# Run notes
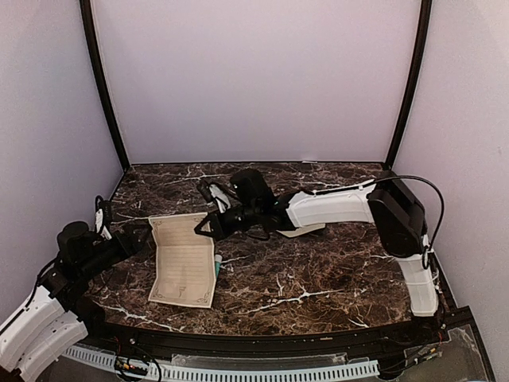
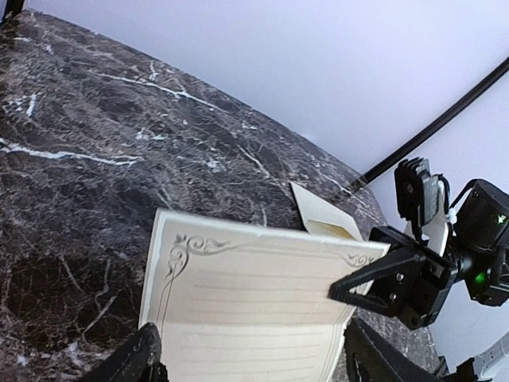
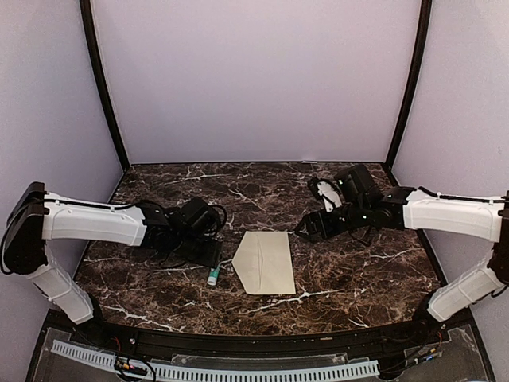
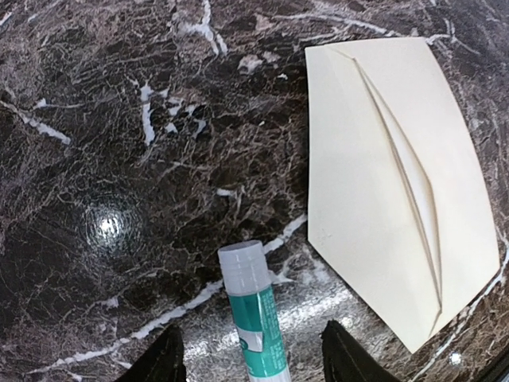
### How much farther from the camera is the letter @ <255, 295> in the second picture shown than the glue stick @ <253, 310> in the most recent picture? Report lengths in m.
0.054

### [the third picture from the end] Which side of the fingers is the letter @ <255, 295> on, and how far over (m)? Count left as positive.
-0.002

